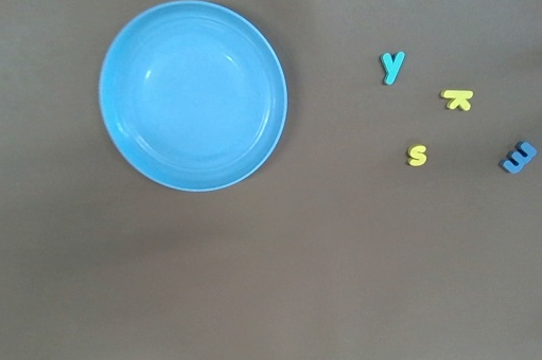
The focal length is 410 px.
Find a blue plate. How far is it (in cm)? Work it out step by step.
Position in the image: (194, 94)
Opposite edges: (124, 27), (261, 164)
Span in the image = √((261 - 124)² + (164 - 27)²) = 194 px
Real span ≈ 19.8 cm
Depth = focal length · real span / span in the image = 410 · 19.8 / 194 = 41.8 cm
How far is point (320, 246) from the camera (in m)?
0.53
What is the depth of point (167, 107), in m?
0.45
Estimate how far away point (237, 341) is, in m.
0.58
